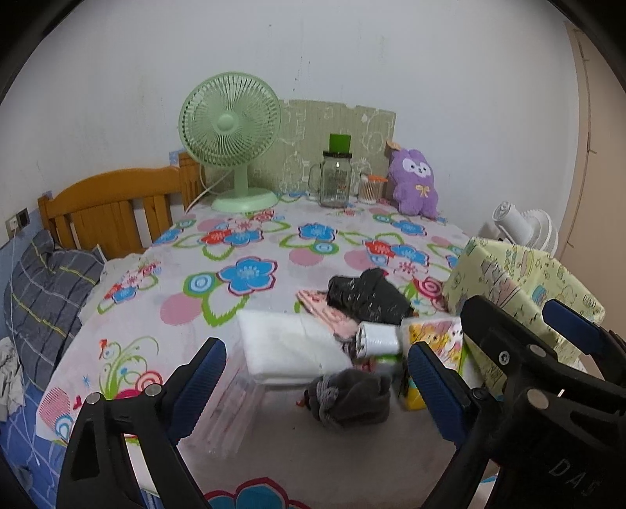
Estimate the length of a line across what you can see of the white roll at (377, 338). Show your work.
Real span ≈ 2.7 cm
Endpoints: (376, 323), (379, 356)
Span in the image = √((379 - 376)² + (356 - 323)²) = 33 px
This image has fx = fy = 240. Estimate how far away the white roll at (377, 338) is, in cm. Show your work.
Depth = focal length · real span / span in the image = 240 · 2.7 / 33 = 19.6 cm
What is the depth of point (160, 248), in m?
0.374
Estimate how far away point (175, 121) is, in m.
0.524
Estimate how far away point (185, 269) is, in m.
0.324
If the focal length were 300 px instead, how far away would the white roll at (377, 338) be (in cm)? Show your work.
Depth = focal length · real span / span in the image = 300 · 2.7 / 33 = 24.5 cm
